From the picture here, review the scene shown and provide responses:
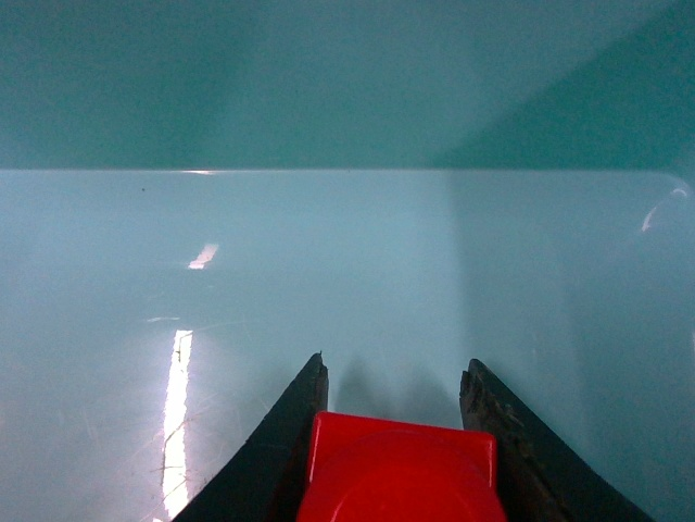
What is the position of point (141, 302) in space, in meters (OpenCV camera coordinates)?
(-0.061, 0.009, 0.125)

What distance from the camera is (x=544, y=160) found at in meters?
0.128

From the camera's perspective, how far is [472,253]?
0.407 feet

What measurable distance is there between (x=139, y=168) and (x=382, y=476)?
126 millimetres

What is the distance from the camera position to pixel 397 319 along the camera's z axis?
118 mm

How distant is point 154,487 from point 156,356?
0.107 ft

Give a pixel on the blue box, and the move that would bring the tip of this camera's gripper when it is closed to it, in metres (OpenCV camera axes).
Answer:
(327,250), offset (-0.017, -0.029, 0.027)

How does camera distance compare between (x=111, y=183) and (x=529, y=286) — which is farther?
(x=111, y=183)

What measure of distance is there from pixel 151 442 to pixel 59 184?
3.66 inches

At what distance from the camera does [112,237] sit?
0.135 meters

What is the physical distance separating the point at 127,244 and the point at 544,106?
0.410ft

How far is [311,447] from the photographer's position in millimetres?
74

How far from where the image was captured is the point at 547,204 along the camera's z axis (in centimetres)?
12.8

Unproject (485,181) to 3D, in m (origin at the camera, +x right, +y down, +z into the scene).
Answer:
(0.040, -0.028, 0.133)

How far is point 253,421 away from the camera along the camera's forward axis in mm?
110

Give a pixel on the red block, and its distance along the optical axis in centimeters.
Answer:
(402, 469), 6.5 centimeters

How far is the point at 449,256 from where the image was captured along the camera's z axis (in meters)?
0.124

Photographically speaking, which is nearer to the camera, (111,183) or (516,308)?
(516,308)
